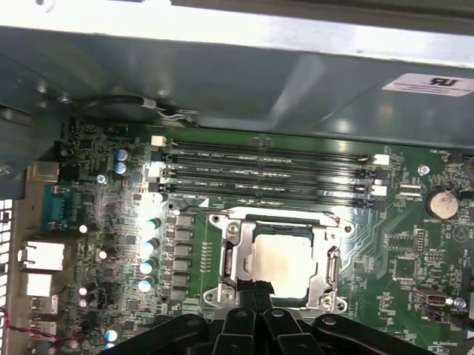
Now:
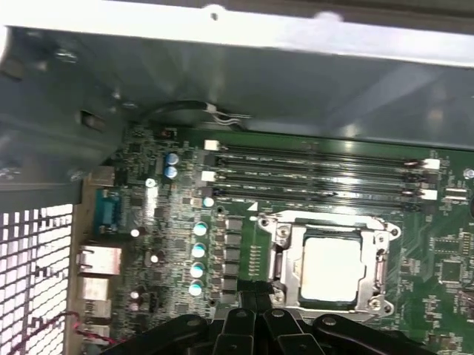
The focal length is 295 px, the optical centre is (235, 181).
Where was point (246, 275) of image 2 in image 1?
[198, 272]
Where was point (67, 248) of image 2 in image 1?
[7, 243]
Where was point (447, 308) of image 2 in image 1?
[401, 305]
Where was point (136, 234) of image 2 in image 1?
[84, 230]
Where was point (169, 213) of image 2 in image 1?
[120, 209]
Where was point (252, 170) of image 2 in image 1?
[203, 166]
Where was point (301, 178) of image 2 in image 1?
[253, 174]
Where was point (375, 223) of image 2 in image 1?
[327, 220]
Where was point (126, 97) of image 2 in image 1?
[59, 92]
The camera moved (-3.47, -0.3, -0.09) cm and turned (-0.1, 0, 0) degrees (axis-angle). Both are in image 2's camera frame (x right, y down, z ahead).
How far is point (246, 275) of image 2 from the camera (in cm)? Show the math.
Same point in image 1: (198, 272)
Lens distortion: small
Without the rotation = (198, 272) rotated by (0.1, 0, 0) degrees = (198, 271)
Parallax in x = 198 - 246 = -48 px
Pixels from centre = 198 - 235 = -37 px
Depth = (focal length * move right - pixels from centre * move ahead) / parallax = (295 * (-3.47) - (-37) * (-0.09)) / (-48) = (-1023.65 - 3.33) / (-48) = -1026.98 / (-48) = 21.4 cm
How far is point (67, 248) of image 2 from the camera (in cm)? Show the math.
Same point in image 1: (7, 243)
Lens distortion: small
Without the rotation = (7, 243) rotated by (0.1, 0, 0) degrees = (7, 242)
Parallax in x = 7 - 67 = -60 px
Pixels from centre = 7 - 235 = -228 px
Depth = (focal length * move right - pixels from centre * move ahead) / parallax = (295 * (-3.47) - (-228) * (-0.09)) / (-60) = (-1023.65 - 20.52) / (-60) = -1044.17 / (-60) = 17.4 cm
